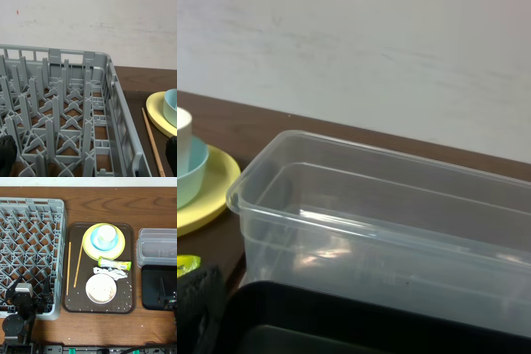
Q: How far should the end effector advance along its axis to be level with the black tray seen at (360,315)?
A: 93 mm
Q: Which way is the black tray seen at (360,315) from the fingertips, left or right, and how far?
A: left: 13 mm
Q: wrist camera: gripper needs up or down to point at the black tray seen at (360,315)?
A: down
